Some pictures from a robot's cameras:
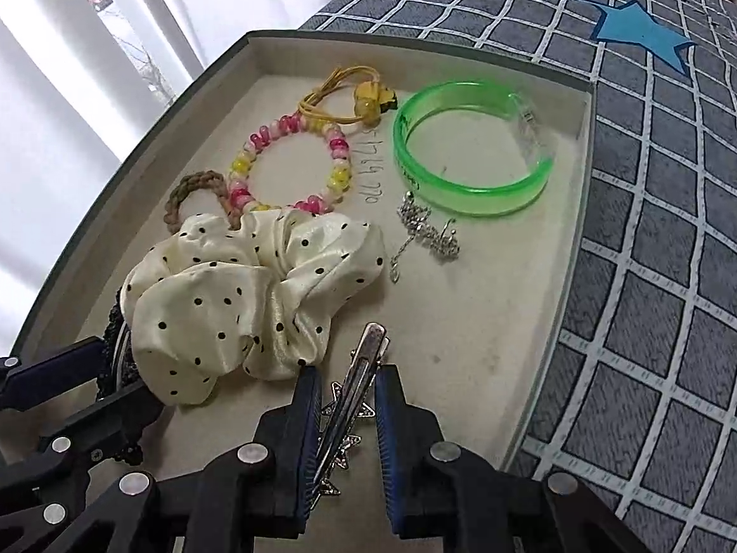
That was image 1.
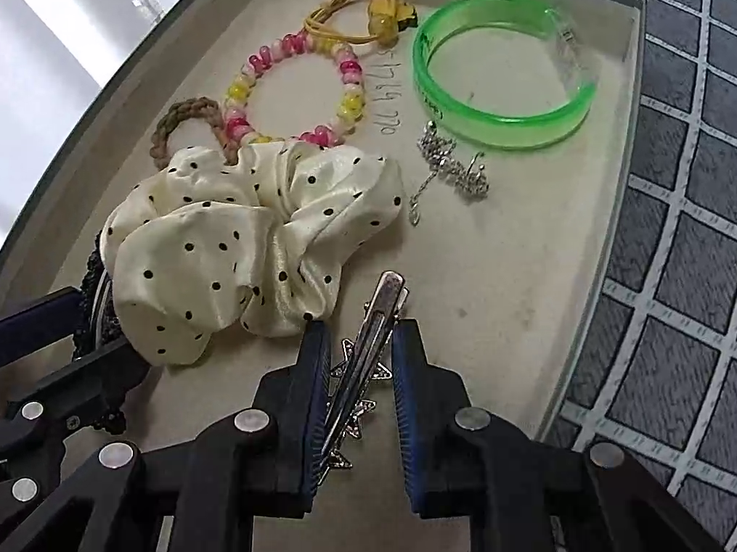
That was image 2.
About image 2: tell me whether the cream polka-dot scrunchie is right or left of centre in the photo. Left.
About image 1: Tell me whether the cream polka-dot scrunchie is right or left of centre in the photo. Left.
